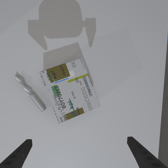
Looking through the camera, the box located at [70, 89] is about 12 inches away.
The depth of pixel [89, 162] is 14 inches.
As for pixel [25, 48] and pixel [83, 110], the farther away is pixel [25, 48].
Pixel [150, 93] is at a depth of 16 inches.
